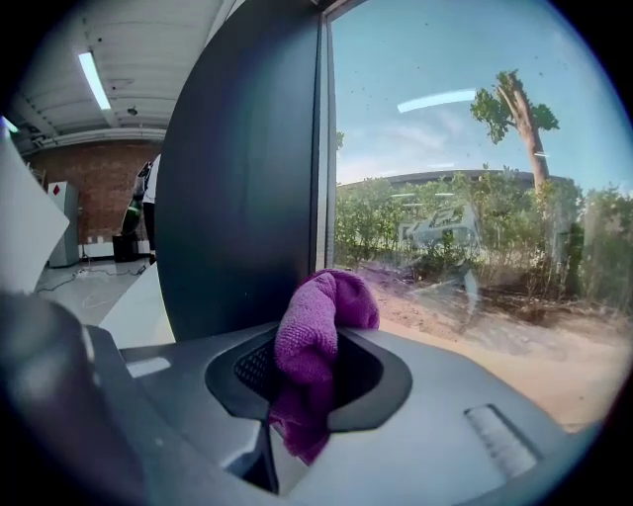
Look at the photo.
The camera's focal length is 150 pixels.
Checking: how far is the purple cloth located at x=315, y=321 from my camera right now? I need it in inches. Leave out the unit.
3.0
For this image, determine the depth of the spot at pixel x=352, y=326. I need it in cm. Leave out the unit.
8.9
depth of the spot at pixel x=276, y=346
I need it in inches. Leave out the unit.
2.7
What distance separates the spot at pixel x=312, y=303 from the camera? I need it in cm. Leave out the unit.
8.5
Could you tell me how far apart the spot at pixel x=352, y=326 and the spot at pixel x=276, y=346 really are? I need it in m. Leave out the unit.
0.049
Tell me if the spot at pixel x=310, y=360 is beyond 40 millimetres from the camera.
Yes.
